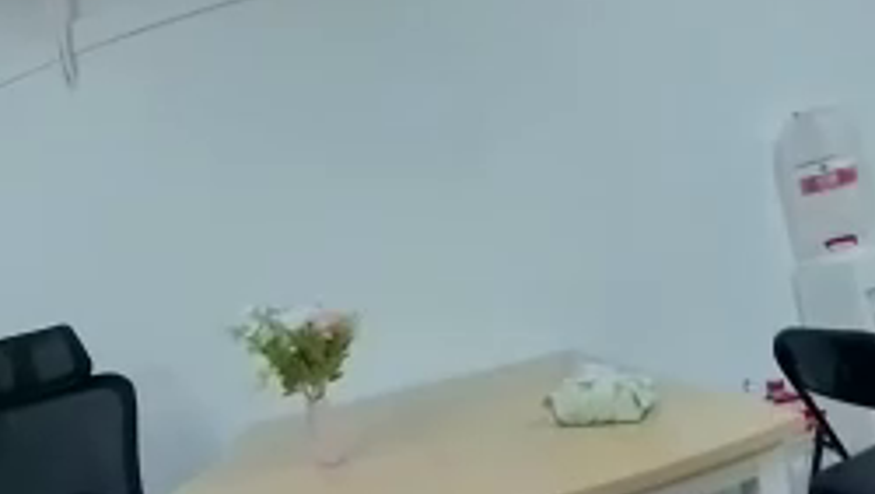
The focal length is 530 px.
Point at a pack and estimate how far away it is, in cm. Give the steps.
Location: (596, 401)
Endpoints: (551, 395), (659, 395)
Size in pixels = 659 − 551 = 108 px
Physical size ≈ 17.1 cm
Distance = focal length × physical size ÷ size in pixels = 530 × 17.1 ÷ 108 = 83.9 cm
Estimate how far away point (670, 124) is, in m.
1.584
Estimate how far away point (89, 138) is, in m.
1.543
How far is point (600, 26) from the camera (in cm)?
158.0
